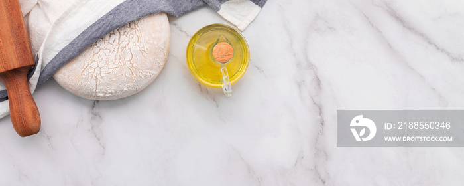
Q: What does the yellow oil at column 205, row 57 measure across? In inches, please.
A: 4.0 inches
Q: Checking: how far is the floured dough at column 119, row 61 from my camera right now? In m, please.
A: 0.602 metres
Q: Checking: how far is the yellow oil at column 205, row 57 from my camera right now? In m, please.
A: 0.616 metres
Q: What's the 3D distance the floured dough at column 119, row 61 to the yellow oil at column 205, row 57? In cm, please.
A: 13.6 centimetres
